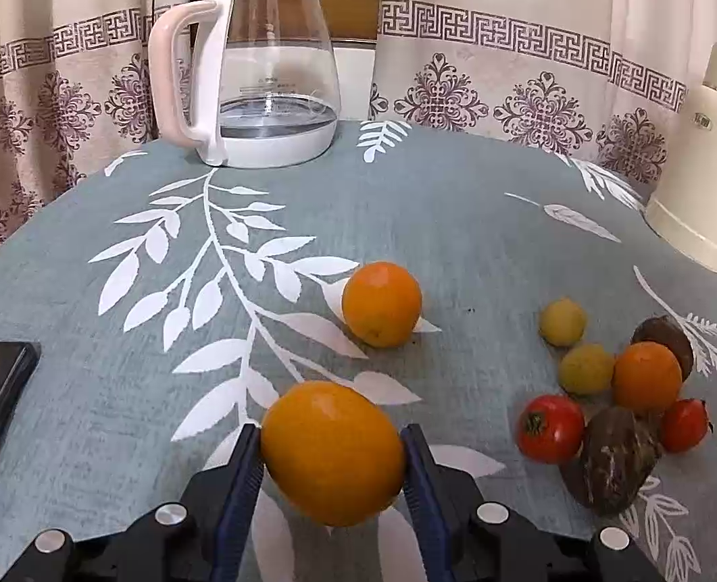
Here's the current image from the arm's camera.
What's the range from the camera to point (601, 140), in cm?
52.2 centimeters
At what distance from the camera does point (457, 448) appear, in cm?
15.2 centimeters
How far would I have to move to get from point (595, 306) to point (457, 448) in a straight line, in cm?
15.1 centimeters
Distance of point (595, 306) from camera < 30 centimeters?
Yes
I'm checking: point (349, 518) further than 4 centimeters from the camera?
Yes
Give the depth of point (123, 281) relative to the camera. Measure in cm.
20.7 centimeters
